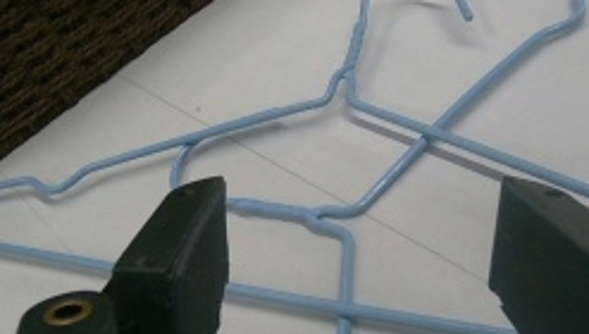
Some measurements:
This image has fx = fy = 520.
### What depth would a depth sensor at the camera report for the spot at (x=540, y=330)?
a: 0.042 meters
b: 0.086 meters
b

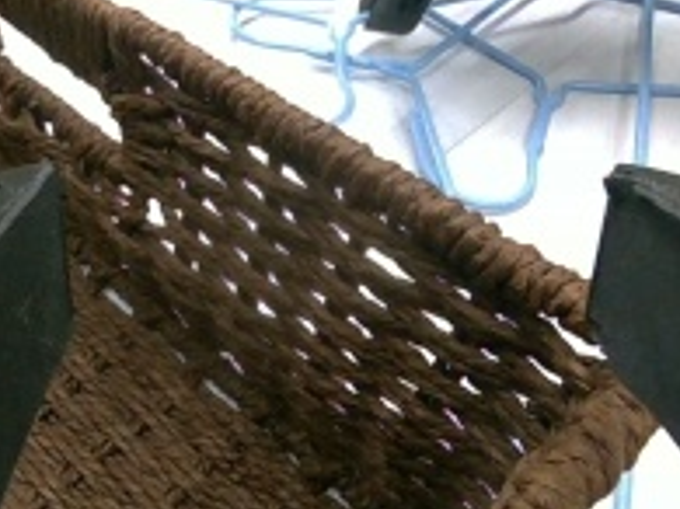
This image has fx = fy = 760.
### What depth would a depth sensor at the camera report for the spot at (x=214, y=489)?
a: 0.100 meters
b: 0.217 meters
b

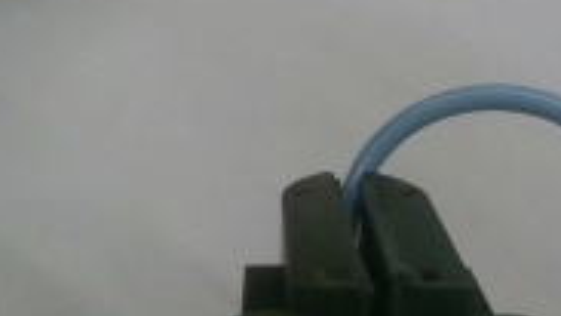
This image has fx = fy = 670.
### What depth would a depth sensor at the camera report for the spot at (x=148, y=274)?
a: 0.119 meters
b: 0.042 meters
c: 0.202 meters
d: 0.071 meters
c

